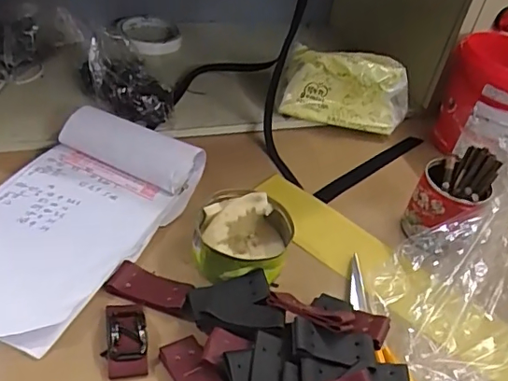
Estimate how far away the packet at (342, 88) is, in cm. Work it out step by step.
Edge pixels: (285, 77), (407, 99)
Actual size ≈ 14.9 cm
Size in pixels = sqrt((407 - 285)^2 + (99 - 77)^2) = 124 px
Focal length ≈ 520 px
Depth = focal length * actual size / size in pixels = 520 * 14.9 / 124 = 62.5 cm
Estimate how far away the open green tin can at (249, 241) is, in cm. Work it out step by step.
Edge pixels: (193, 236), (293, 236)
Actual size ≈ 8.5 cm
Size in pixels = 293 - 193 = 100 px
Depth = focal length * actual size / size in pixels = 520 * 8.5 / 100 = 44.2 cm
